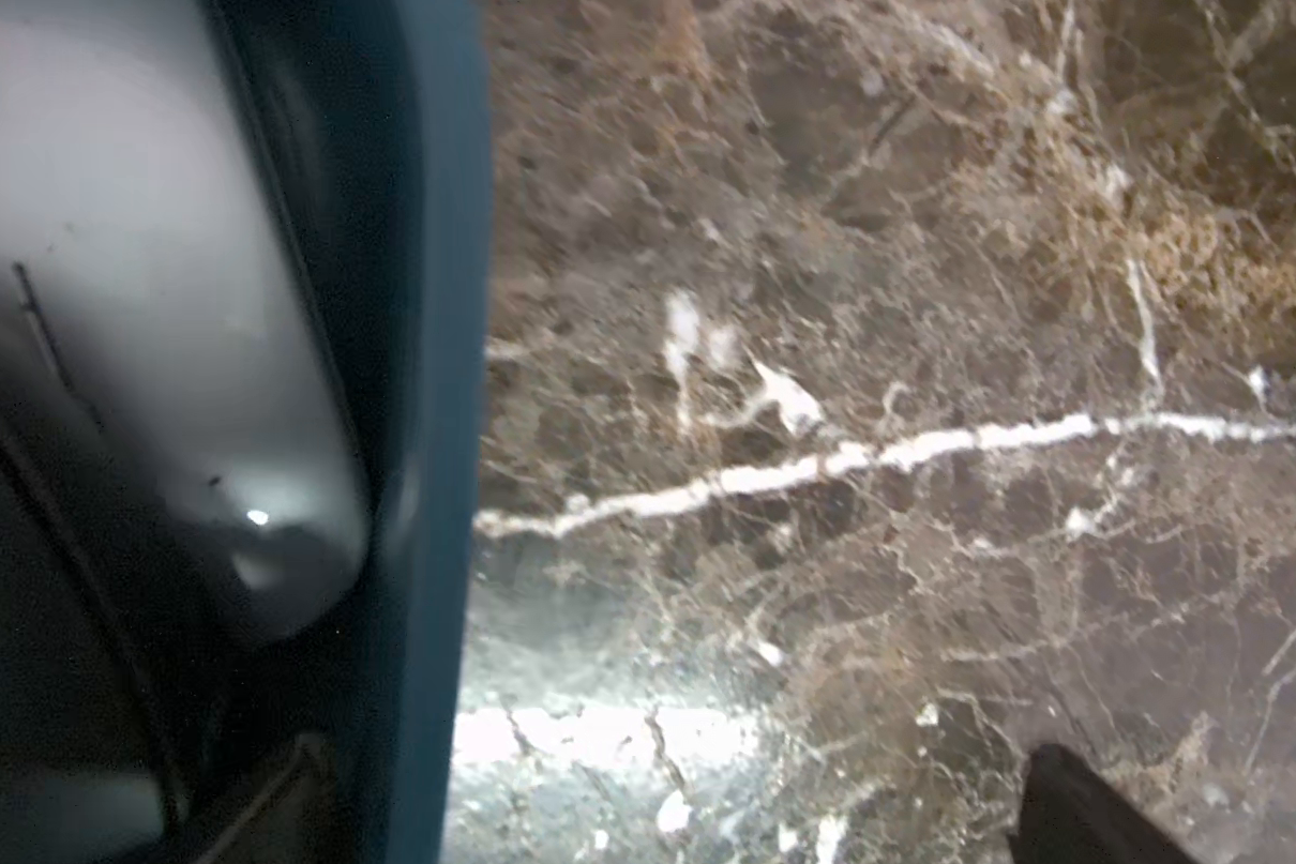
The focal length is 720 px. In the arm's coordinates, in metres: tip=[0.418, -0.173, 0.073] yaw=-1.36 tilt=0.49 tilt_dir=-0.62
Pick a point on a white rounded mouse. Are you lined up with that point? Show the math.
White rounded mouse: at (1, 156)
Where the gripper would land: (570, 596)
Error right in the image ≈ -0.076 m
Error up in the image ≈ 0.076 m
Image right, in the arm's axes = (cos(yaw), sin(yaw)) = (cos(-1.36), sin(-1.36)) = (0.209, -0.978)
Image up, in the arm's axes = (-sin(yaw), cos(yaw)) = (0.978, 0.209)
Move = error right × image right + error up × image up = -0.076 × (0.209, -0.978) + 0.076 × (0.978, 0.209) = (0.058, 0.090) m
Goal = tip + move = (0.418, -0.173) + (0.058, 0.090) = (0.476, -0.083) m
Length of the move = √(0.058² + 0.090²) = 0.107 m
Lined up (within 0.02 m)? 0.107 ≥ 0.02, so no
